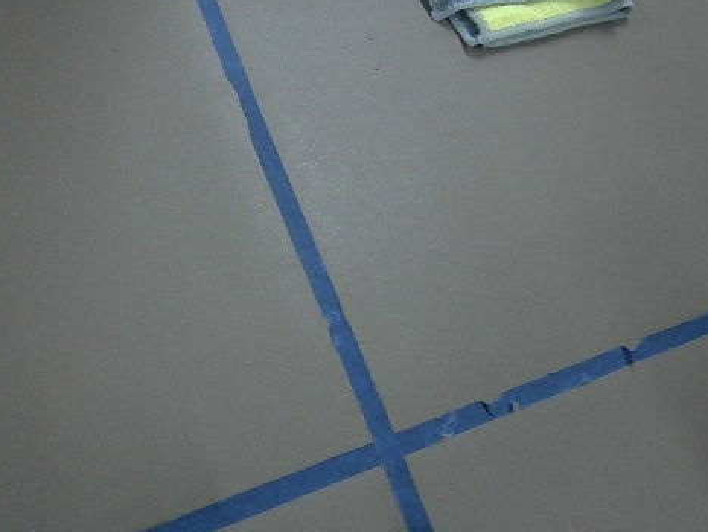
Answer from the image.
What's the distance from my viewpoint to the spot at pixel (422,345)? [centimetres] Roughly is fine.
About 31 centimetres
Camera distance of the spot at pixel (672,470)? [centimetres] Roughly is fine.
About 31 centimetres
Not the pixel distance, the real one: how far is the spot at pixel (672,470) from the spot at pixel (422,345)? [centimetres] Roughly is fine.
About 12 centimetres
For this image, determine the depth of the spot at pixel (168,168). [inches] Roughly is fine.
About 13 inches
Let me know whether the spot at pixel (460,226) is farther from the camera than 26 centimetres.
Yep
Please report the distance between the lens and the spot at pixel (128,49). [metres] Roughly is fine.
About 0.35 metres
